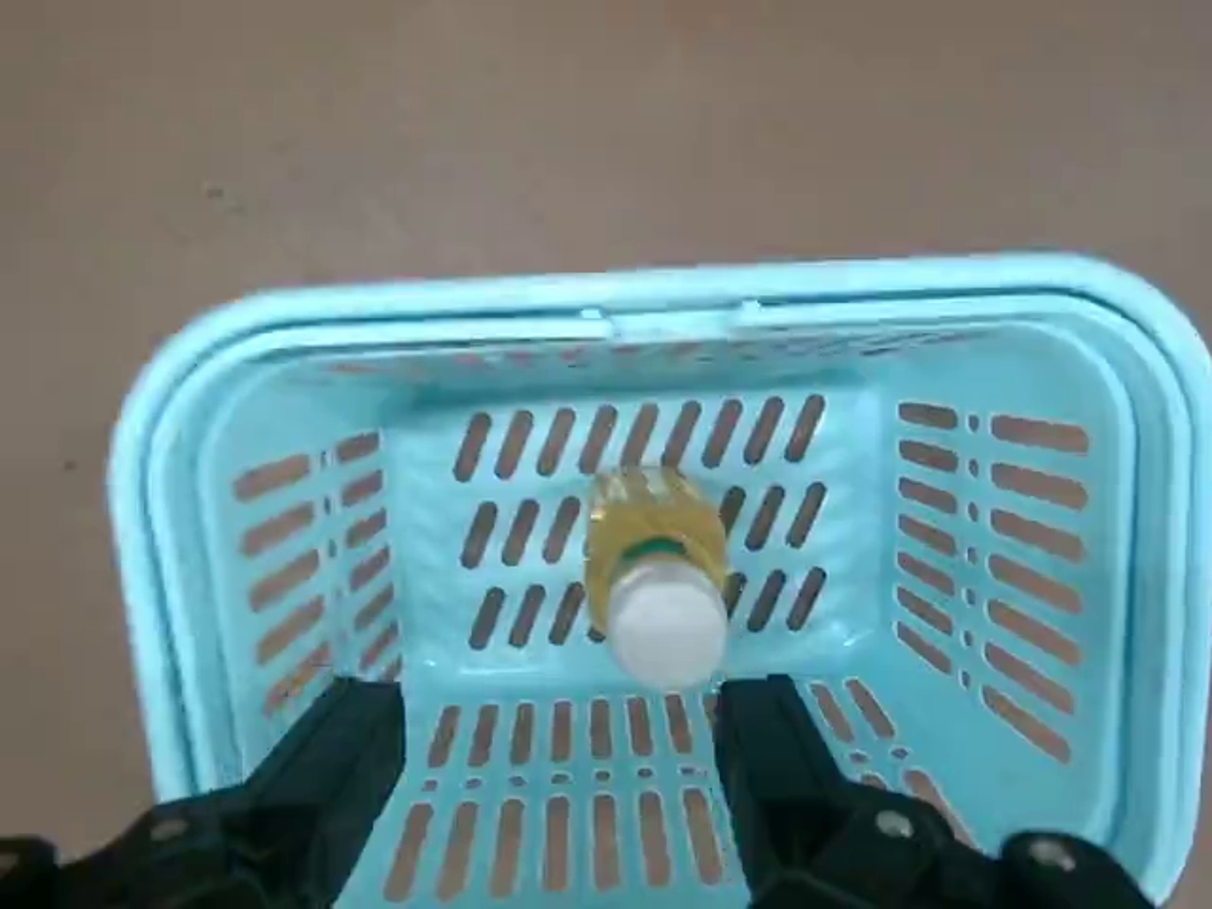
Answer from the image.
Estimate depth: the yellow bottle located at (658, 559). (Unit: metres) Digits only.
0.256
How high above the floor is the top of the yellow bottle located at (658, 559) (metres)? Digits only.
0.162
